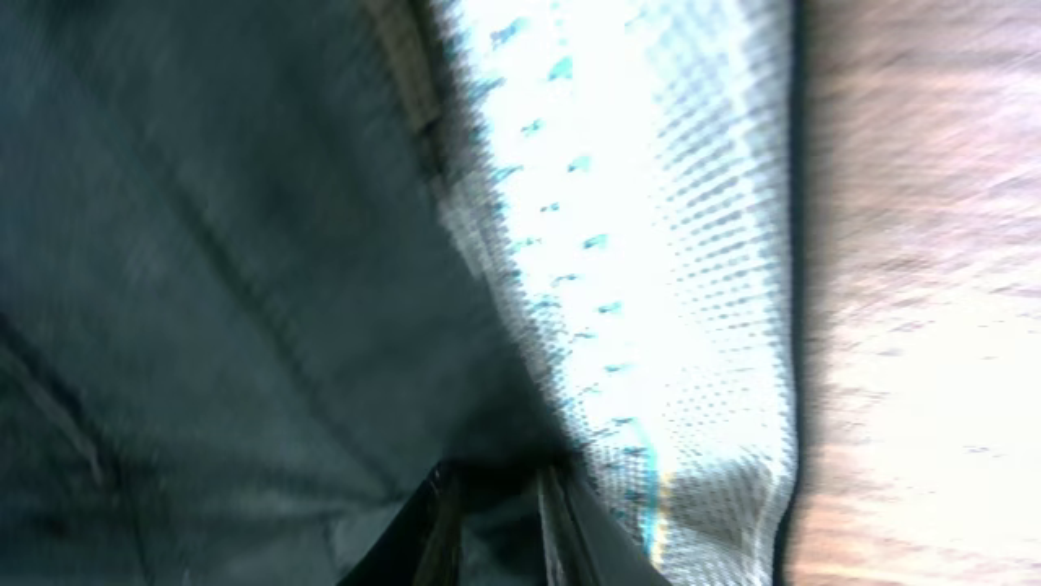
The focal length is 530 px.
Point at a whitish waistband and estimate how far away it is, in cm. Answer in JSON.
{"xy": [653, 244], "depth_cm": 8.4}
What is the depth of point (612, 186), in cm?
8.1
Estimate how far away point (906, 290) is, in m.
0.081
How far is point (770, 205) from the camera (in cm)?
7.9
